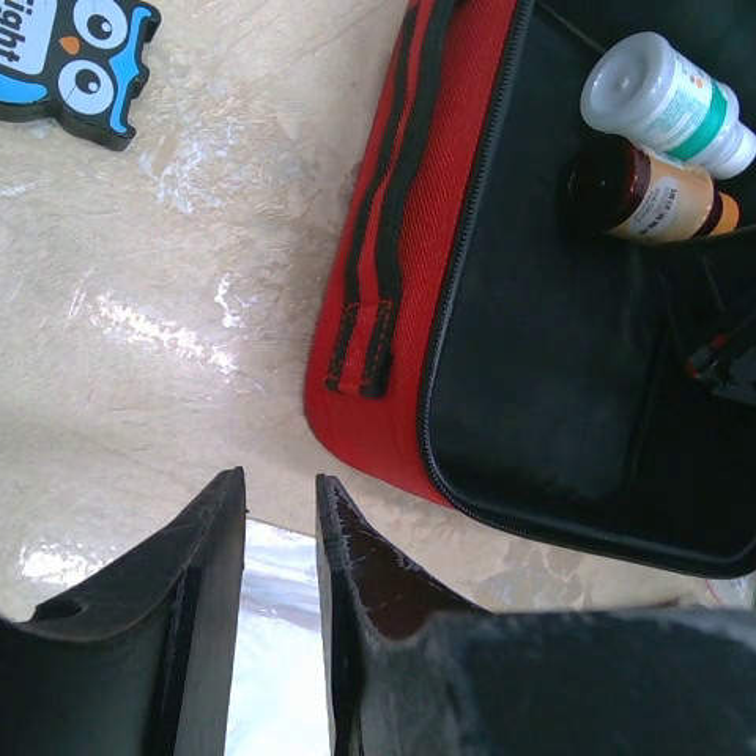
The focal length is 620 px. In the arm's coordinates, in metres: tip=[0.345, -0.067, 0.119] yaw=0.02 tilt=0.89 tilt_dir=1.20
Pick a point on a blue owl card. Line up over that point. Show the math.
Blue owl card: at (30, 59)
Where the gripper would land: (173, 434)
Offset right in the picture ≈ -0.051 m
Offset up in the picture ≈ 0.126 m
Picture right, in the arm's axes = (cos(yaw), sin(yaw)) = (cos(0.02), sin(0.02)) = (1.000, 0.020)
Picture up, in the arm's axes = (-sin(yaw), cos(yaw)) = (-0.020, 1.000)
Move = offset right × picture right + offset up × picture up = -0.051 × (1.000, 0.020) + 0.126 × (-0.020, 1.000) = (-0.054, 0.125) m
Goal = tip + move = (0.345, -0.067) + (-0.054, 0.125) = (0.291, 0.058) m
Distance to move = √((-0.054)² + 0.125²) = 0.136 m
Lined up already (within 0.02 m)? 0.136 ≥ 0.02, so no
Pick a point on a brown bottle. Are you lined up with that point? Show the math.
Brown bottle: at (629, 192)
Where the gripper would land: (173, 434)
Offset right in the picture ≈ 0.197 m
Offset up in the picture ≈ 0.108 m
Picture right, in the arm's axes = (cos(yaw), sin(yaw)) = (cos(0.02), sin(0.02)) = (1.000, 0.020)
Picture up, in the arm's axes = (-sin(yaw), cos(yaw)) = (-0.020, 1.000)
Move = offset right × picture right + offset up × picture up = 0.197 × (1.000, 0.020) + 0.108 × (-0.020, 1.000) = (0.195, 0.112) m
Goal = tip + move = (0.345, -0.067) + (0.195, 0.112) = (0.540, 0.045) m
Distance to move = √(0.195² + 0.112²) = 0.225 m
Lined up (within 0.02 m)? 0.225 ≥ 0.02, so no
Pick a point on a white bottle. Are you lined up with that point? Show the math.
White bottle: at (646, 95)
Where the gripper would land: (173, 434)
Offset right in the picture ≈ 0.209 m
Offset up in the picture ≈ 0.155 m
Picture right, in the arm's axes = (cos(yaw), sin(yaw)) = (cos(0.02), sin(0.02)) = (1.000, 0.020)
Picture up, in the arm's axes = (-sin(yaw), cos(yaw)) = (-0.020, 1.000)
Move = offset right × picture right + offset up × picture up = 0.209 × (1.000, 0.020) + 0.155 × (-0.020, 1.000) = (0.206, 0.159) m
Goal = tip + move = (0.345, -0.067) + (0.206, 0.159) = (0.551, 0.092) m
Distance to move = √(0.206² + 0.159²) = 0.260 m
Lined up (within 0.02 m)? 0.260 ≥ 0.02, so no
